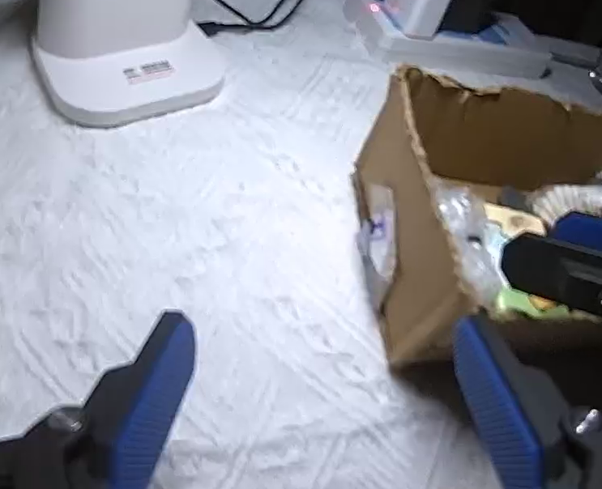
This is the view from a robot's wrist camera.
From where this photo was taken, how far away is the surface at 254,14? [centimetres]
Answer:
32.7 cm
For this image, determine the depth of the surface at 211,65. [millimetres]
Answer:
272 mm
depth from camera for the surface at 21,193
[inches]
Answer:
7.8 in
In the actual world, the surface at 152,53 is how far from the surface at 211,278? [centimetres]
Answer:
14.4 cm
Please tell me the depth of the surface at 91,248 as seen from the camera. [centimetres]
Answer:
19.7 cm
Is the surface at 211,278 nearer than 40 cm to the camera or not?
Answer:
Yes
